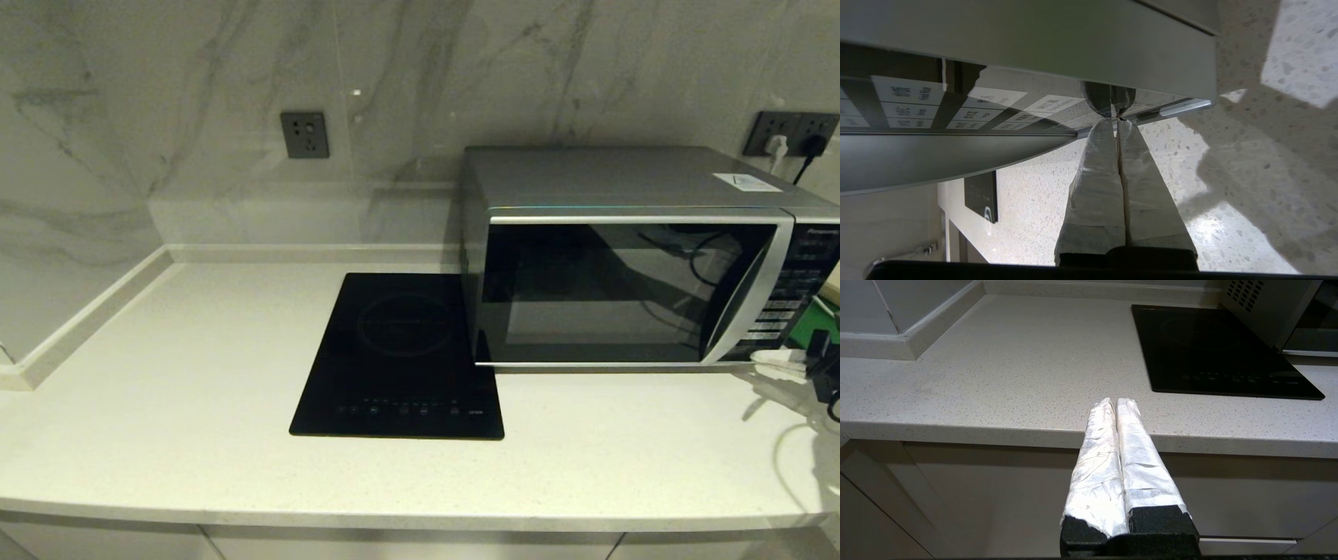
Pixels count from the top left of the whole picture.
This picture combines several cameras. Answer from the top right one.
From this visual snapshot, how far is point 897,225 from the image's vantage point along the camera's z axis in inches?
58.27

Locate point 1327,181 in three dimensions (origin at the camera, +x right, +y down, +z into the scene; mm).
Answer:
(101, 18, 105)

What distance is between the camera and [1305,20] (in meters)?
0.11

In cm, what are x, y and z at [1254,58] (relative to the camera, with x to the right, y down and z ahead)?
(8.2, -4.1, 12.4)

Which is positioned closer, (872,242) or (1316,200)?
(1316,200)

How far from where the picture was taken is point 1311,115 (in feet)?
0.35

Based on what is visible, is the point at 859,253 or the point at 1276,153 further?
the point at 859,253

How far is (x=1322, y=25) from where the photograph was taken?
0.10m

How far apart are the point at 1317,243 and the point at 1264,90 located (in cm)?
7.3

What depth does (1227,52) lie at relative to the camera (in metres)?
0.13

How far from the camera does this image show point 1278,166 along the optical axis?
11.9 cm

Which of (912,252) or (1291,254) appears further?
(912,252)

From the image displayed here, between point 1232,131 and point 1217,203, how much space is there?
0.140ft

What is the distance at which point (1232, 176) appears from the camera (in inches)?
5.37

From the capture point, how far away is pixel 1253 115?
126 millimetres

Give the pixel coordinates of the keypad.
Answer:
(918, 105)
